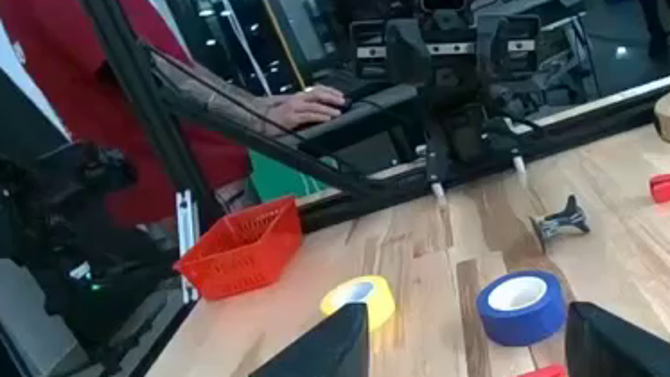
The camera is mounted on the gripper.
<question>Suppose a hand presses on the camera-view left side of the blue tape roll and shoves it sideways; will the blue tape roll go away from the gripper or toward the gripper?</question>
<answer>away from the gripper</answer>
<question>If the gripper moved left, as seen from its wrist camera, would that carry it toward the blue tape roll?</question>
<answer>no</answer>
